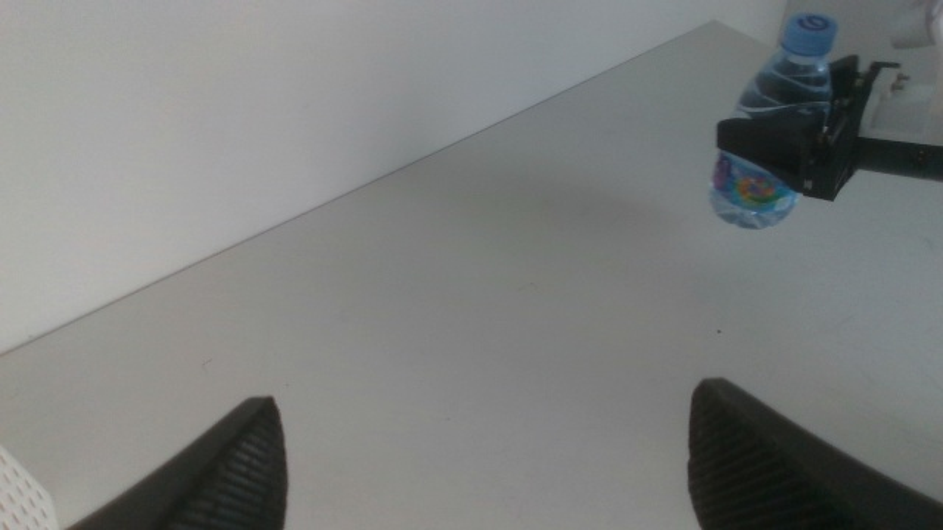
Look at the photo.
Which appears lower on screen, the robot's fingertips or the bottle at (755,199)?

the robot's fingertips

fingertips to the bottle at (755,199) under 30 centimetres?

no

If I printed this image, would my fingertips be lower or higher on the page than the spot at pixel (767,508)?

higher

